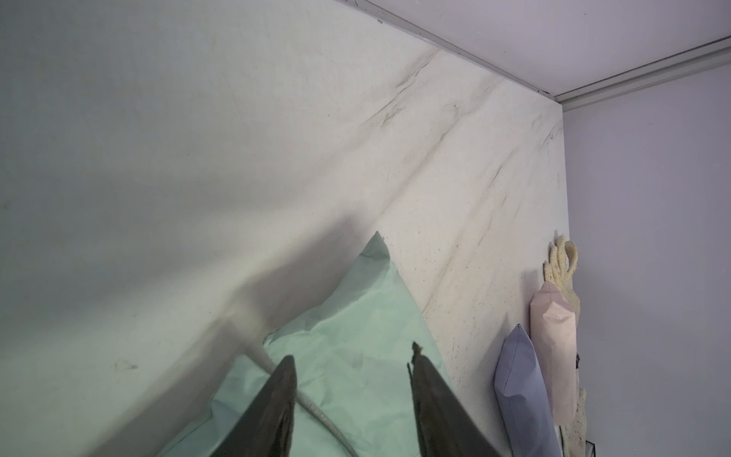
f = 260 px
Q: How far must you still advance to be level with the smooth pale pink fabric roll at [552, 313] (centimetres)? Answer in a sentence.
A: The forward offset of the smooth pale pink fabric roll at [552, 313] from the gripper's fingertips along the gripper's axis is 18.8 centimetres.
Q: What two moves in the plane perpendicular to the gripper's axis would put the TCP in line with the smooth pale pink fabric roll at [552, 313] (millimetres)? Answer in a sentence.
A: In gripper coordinates, pointing the fingers straight at the smooth pale pink fabric roll at [552, 313] calls for a shift of 251 millimetres right and 159 millimetres down.
